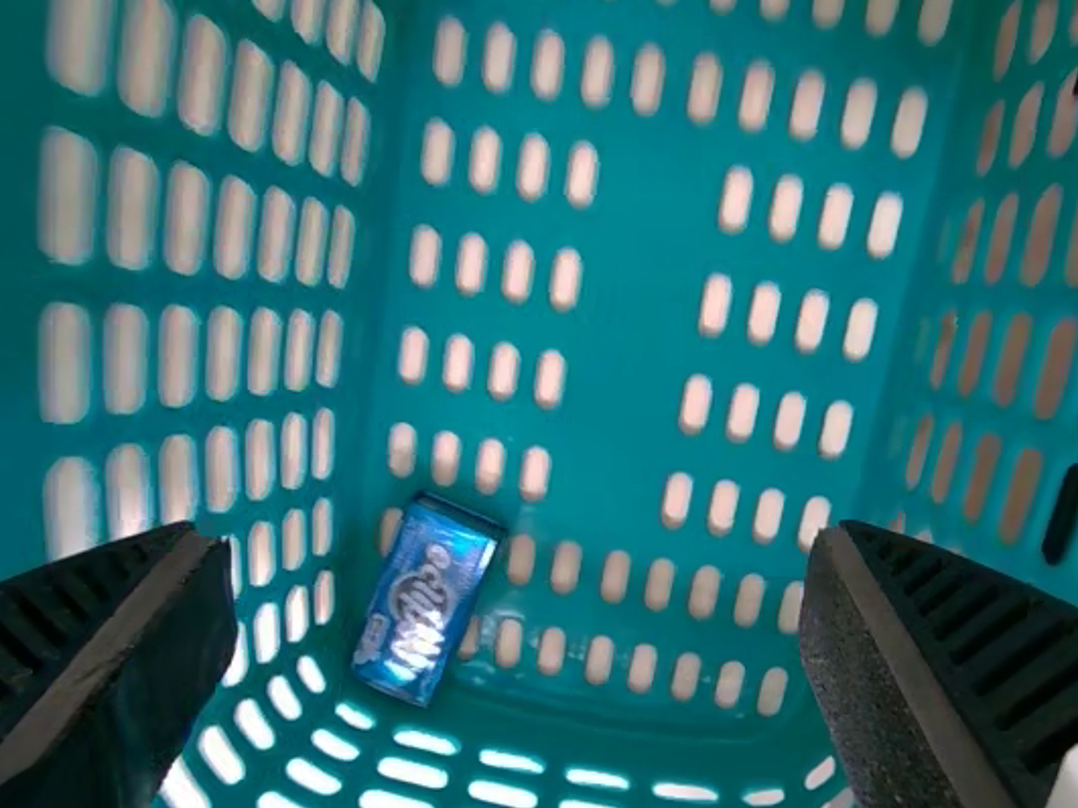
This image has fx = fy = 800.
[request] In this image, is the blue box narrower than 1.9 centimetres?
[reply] no
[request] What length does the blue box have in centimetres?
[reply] around 8.0 centimetres
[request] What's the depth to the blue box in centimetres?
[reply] around 30.3 centimetres
